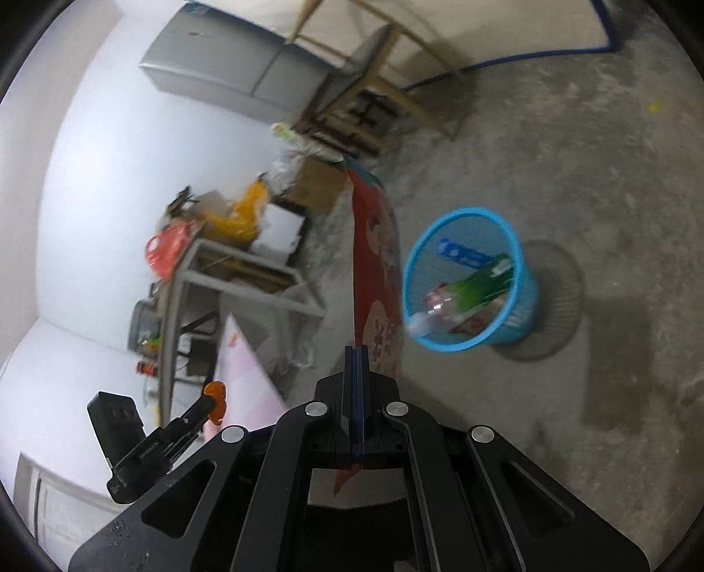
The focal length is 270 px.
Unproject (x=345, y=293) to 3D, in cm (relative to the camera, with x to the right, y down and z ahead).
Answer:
(-5.6, 1.3, 116.1)

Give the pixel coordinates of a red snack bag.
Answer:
[374, 264]

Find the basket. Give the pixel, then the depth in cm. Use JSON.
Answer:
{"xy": [517, 317], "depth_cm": 41.4}

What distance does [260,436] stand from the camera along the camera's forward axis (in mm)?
71

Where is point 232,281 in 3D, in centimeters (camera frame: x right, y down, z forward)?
(-78.9, -5.5, 158.9)

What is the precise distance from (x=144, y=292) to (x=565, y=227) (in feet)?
9.192

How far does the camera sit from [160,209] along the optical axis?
174.9cm

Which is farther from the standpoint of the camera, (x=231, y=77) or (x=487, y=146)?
(x=231, y=77)

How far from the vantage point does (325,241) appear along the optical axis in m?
1.515

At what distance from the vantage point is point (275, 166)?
4.682ft

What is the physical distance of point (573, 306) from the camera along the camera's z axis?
0.403 m

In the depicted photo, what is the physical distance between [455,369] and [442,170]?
649mm

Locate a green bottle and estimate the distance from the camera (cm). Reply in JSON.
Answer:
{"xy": [479, 286], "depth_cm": 40.0}

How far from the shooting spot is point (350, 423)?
79 mm

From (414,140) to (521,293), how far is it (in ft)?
3.063

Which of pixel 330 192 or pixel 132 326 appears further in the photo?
pixel 330 192

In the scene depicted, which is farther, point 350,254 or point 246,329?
point 246,329

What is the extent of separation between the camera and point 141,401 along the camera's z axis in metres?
1.687

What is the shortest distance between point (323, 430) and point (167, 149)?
2453 millimetres

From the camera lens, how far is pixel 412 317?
0.444 metres
